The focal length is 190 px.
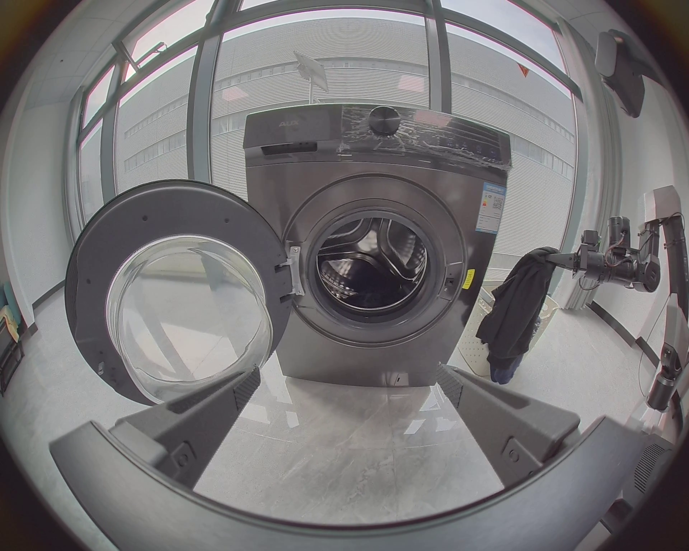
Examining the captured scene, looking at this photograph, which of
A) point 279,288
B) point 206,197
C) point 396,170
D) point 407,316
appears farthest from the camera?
point 407,316

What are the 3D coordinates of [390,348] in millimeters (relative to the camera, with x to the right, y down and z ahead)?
(138, 222, 529)

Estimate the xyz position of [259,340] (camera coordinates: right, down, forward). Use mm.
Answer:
(-147, 114, 297)

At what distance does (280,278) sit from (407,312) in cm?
33.1

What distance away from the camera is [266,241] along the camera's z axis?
342 mm

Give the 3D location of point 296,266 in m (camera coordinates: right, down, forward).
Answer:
(-0.118, -0.020, 0.445)

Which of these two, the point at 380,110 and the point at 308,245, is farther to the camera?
the point at 308,245

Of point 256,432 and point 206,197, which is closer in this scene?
point 206,197

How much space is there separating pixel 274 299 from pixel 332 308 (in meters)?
0.165

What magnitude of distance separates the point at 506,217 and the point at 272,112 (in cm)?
153.0

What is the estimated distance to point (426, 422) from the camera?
501mm

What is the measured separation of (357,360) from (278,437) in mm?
361

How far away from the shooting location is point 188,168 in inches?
34.18

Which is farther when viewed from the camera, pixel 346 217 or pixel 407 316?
pixel 407 316

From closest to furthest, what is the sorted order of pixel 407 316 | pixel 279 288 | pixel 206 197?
1. pixel 206 197
2. pixel 279 288
3. pixel 407 316

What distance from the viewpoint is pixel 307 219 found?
39.4 cm

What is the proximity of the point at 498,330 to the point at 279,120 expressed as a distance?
660 millimetres

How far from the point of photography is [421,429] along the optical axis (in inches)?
18.79

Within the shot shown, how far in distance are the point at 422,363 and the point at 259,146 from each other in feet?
2.431

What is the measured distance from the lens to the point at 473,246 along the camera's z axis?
0.377 metres

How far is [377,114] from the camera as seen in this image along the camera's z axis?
10.89 inches

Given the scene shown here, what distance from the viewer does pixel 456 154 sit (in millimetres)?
292

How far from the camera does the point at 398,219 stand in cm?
37.5
